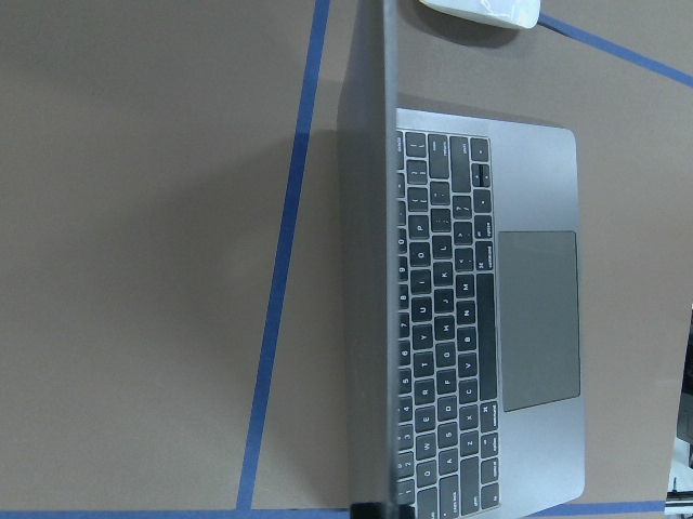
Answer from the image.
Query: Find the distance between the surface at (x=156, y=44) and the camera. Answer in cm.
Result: 30.8cm
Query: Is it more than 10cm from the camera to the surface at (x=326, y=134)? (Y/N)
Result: Y
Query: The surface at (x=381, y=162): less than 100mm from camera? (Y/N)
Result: N
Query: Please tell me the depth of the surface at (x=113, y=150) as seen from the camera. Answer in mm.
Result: 300mm
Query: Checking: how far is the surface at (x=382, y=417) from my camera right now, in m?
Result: 0.165m
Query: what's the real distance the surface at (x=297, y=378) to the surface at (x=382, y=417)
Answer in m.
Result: 0.184m
